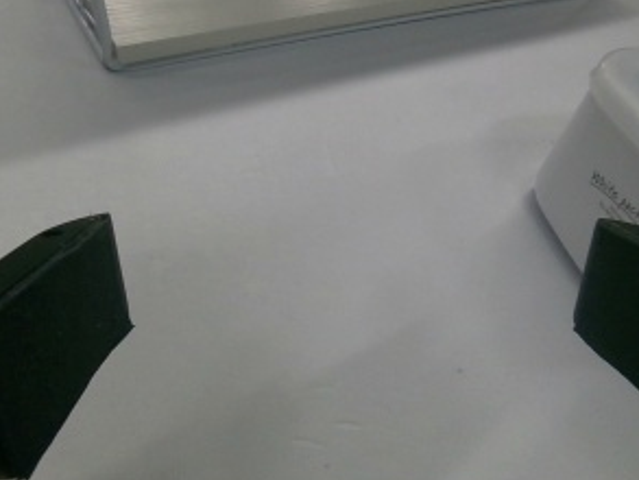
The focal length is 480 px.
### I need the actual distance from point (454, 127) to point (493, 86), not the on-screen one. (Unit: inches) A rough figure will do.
Around 2 inches, point to point.

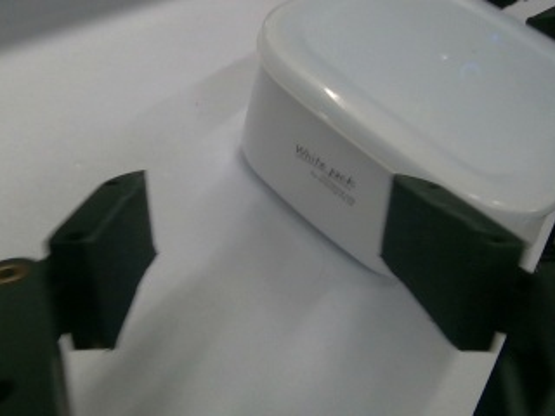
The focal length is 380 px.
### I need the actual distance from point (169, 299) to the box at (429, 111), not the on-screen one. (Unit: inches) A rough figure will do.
Around 5 inches, point to point.

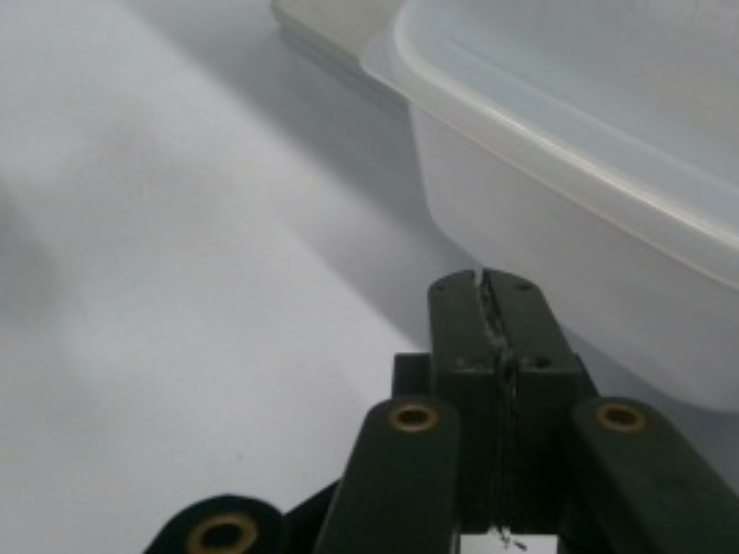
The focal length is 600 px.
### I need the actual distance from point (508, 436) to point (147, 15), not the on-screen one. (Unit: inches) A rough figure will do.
Around 13 inches, point to point.

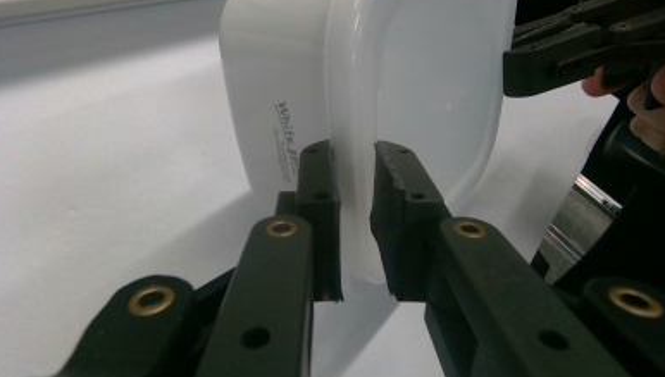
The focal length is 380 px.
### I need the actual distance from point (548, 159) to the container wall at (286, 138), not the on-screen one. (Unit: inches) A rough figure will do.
Around 11 inches, point to point.

